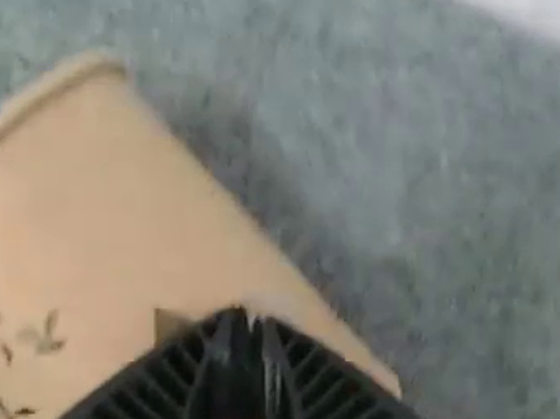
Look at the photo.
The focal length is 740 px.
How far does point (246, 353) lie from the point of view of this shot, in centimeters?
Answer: 12.4 centimeters.
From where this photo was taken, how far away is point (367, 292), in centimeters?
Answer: Point (367, 292) sits about 18.3 centimeters away.
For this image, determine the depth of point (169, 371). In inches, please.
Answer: It's roughly 4.4 inches from the lens.
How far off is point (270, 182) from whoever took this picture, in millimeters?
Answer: Somewhere near 188 millimeters.
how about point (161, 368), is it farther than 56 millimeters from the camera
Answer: yep
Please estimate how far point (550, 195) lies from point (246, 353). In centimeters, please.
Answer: Around 11.3 centimeters.
